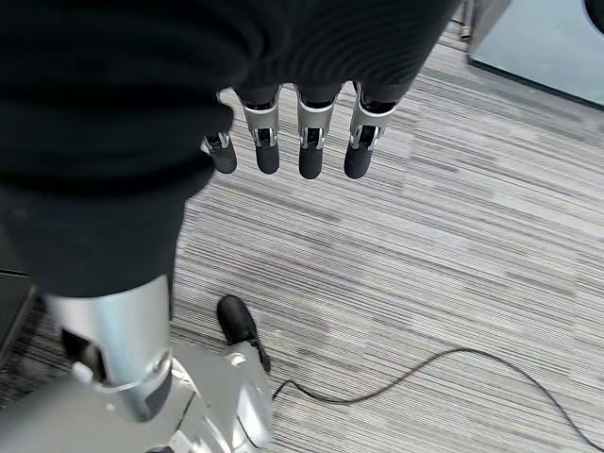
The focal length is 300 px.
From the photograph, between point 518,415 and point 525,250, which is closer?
point 518,415

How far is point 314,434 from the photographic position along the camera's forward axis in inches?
23.27

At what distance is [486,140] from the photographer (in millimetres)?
777

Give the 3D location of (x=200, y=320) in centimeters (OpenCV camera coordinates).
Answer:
(-18.6, 17.1, 63.9)

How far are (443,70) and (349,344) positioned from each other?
0.786 metres

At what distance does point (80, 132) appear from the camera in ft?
0.146

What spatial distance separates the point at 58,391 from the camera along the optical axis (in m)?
0.213

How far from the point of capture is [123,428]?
0.219 meters

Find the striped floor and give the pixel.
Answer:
(452, 264)

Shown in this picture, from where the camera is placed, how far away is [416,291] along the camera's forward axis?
0.670 meters

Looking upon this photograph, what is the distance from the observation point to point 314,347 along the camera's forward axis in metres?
0.632

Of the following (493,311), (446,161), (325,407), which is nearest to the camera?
(325,407)

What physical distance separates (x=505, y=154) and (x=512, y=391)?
566mm

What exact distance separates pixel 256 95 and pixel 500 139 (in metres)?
0.890

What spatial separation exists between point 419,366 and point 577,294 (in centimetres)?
41.7

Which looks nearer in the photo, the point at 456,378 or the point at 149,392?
the point at 149,392

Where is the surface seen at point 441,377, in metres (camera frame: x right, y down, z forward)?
(0.323, 0.287, 0.625)

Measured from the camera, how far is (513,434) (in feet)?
1.974
